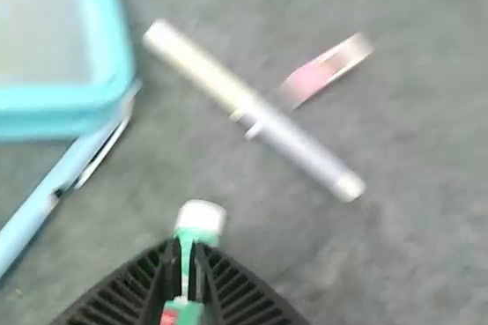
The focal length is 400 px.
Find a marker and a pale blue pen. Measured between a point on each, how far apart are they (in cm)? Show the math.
Marker: pixel (263, 121), depth: about 21.2 cm
Pale blue pen: pixel (87, 151), depth: about 18.3 cm
Offset in the image plane: about 8.7 cm
Depth offset = 21.2 - 18.3 = 2.9 cm
Total distance = sqrt(offset in the image plane^2 + depth offset^2) = sqrt(8.7^2 + 2.9^2) = 9.2 cm
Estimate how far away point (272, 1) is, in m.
0.249
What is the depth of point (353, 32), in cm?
26.3
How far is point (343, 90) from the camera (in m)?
0.245
